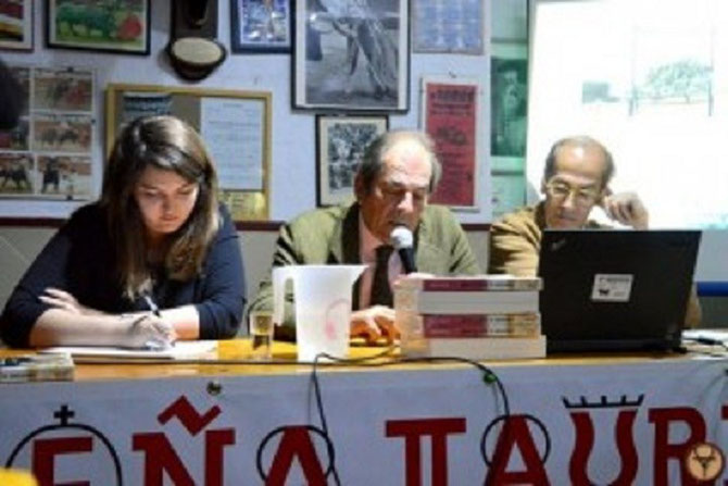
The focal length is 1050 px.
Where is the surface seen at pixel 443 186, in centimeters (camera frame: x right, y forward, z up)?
(24, 315, 17)

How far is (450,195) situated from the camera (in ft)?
10.4

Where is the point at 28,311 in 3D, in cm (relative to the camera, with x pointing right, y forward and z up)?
(-66, 206, -13)

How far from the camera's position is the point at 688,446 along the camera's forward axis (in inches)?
66.6

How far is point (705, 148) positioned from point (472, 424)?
200 cm

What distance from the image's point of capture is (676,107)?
328cm

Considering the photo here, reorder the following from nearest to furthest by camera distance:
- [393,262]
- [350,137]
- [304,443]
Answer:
[304,443] → [393,262] → [350,137]

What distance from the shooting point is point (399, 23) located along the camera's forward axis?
3.12 meters

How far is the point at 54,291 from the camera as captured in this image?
2123 mm

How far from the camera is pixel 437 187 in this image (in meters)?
2.89

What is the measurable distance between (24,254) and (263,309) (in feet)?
3.00

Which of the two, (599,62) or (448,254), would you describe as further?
(599,62)

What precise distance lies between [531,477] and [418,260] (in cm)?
103

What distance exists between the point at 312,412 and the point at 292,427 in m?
0.04

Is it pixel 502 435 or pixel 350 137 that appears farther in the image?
pixel 350 137

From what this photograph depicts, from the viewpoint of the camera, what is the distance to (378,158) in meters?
2.48

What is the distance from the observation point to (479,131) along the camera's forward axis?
3195 millimetres

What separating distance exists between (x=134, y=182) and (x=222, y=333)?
378 millimetres

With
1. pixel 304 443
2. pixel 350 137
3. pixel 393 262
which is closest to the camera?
pixel 304 443

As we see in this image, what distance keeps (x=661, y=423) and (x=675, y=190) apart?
1721 millimetres

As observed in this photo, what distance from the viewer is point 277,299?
73.5 inches

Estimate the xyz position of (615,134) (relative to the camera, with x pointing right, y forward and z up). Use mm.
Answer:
(783, 3262, 338)
